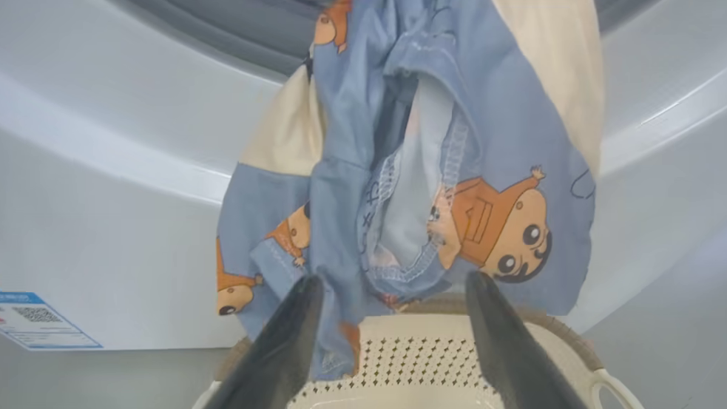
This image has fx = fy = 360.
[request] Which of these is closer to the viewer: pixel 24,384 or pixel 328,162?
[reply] pixel 328,162
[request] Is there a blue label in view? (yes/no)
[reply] yes
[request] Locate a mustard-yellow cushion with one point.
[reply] not found
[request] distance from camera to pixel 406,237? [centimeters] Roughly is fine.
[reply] 16
